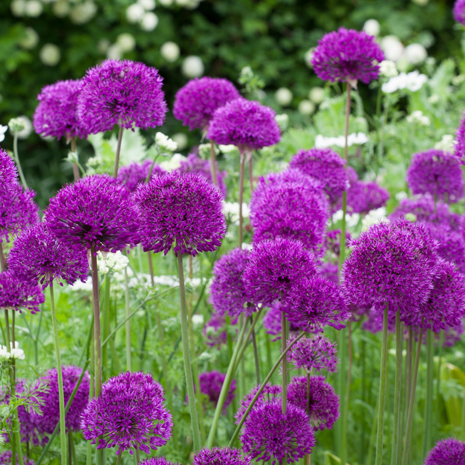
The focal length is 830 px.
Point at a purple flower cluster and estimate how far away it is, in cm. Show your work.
Location: (347, 57)
Opposite edges: (312, 57), (383, 57)
Apparent span = 383 − 312 = 71 px
True span ≈ 9.5 cm
Depth = focal length × true span / apparent span = 830 × 9.5 / 71 = 111.1 cm
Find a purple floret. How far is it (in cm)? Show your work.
Location: (128, 414)
Opposite edges: (81, 424), (164, 407)
Apparent span = √((164 − 81)² + (424 − 407)²) = 85 px
True span ≈ 8.0 cm
Depth = focal length × true span / apparent span = 830 × 8.0 / 85 = 78.1 cm
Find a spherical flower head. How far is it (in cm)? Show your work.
Location: (390, 267)
Opposite edges: (344, 296), (432, 238)
Apparent span = √((432 − 344)² + (296 − 238)²) = 105 px
True span ≈ 10.0 cm
Depth = focal length × true span / apparent span = 830 × 10.0 / 105 = 79.0 cm
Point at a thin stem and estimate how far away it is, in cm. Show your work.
Location: (187, 358)
Opposite edges: (179, 253), (197, 450)
Apparent span = √((197 − 179)² + (450 − 253)²) = 198 px
True span ≈ 19.3 cm
Depth = focal length × true span / apparent span = 830 × 19.3 / 198 = 80.9 cm
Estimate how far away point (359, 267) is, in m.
0.795
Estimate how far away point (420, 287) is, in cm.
78.3
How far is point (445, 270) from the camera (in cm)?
87.4
